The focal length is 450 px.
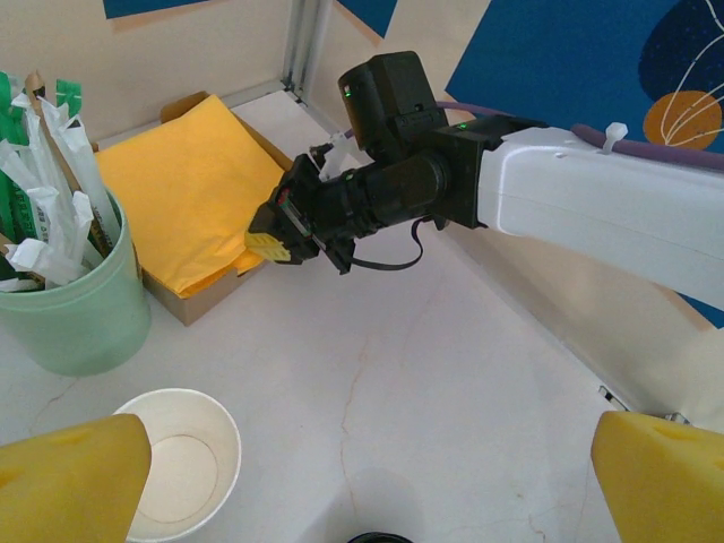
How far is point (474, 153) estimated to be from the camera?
0.261m

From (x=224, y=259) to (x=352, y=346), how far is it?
16.3cm

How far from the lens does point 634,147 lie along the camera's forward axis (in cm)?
22.3

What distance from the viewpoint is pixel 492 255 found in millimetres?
631

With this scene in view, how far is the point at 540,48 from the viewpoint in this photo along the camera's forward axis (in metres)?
0.463

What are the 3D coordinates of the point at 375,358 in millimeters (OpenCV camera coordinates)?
(13, 95, 486)

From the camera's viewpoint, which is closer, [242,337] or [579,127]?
[579,127]

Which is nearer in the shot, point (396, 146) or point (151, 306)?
point (396, 146)

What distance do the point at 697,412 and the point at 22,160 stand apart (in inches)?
28.68

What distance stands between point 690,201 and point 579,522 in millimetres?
400

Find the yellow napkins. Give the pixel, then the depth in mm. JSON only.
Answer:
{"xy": [181, 188], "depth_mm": 481}

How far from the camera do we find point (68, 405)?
38.1cm

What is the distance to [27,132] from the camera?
0.905ft

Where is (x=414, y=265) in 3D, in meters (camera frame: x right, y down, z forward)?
(0.066, -0.007, 0.569)

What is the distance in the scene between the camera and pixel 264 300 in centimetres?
48.5

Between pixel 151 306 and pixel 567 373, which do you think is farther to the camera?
pixel 567 373

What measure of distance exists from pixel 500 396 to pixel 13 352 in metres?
0.486

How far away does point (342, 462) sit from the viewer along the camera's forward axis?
0.421 m
